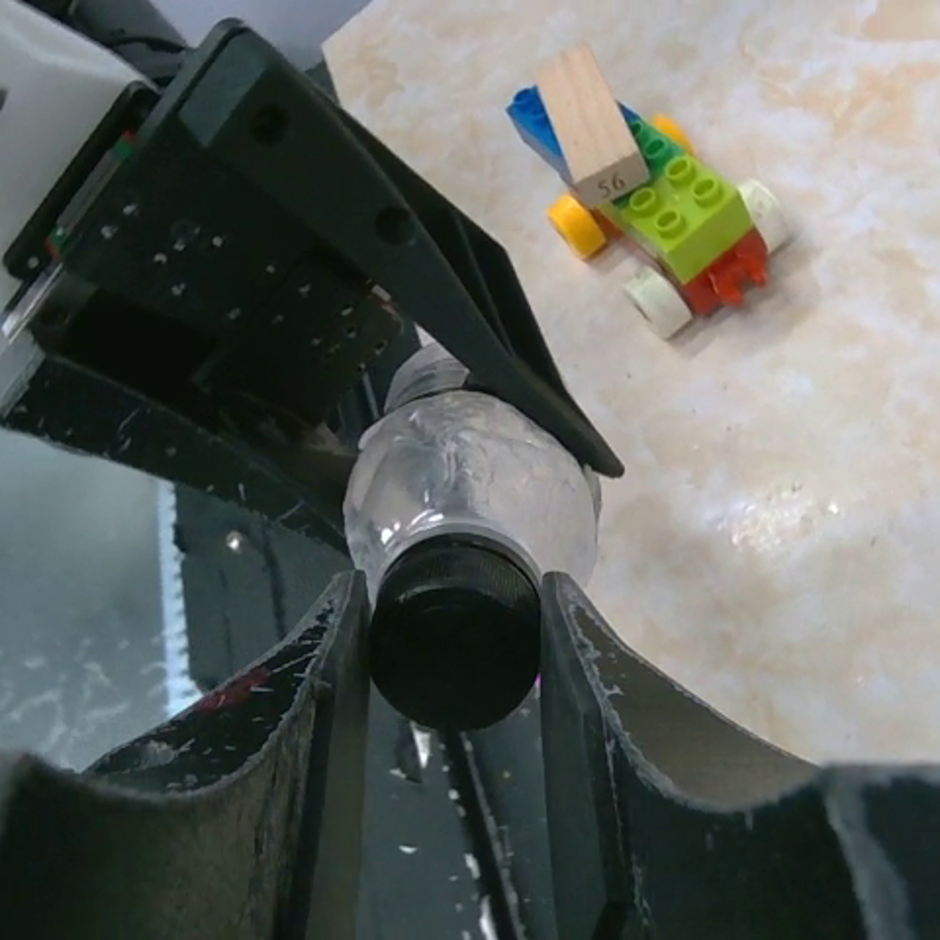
Suppose a cable pulls the wooden block at x=584, y=112 and the black cap at x=457, y=606 toward the lens at the same speed. Does the black cap at x=457, y=606 arrive first? yes
A caption banner slides in from one edge of the photo. From which edge, top or bottom, must it come to cover the wooden block at x=584, y=112 before the bottle at x=469, y=494? top
For the black cap at x=457, y=606 and the wooden block at x=584, y=112 to be equally far from the camera by moving only the black cap at x=457, y=606, should the black cap at x=457, y=606 go toward the camera or away from the camera? away from the camera
A curtain is lowered over the photo from its top edge. Which of the wooden block at x=584, y=112 or the bottle at x=469, y=494 gets covered first? the wooden block
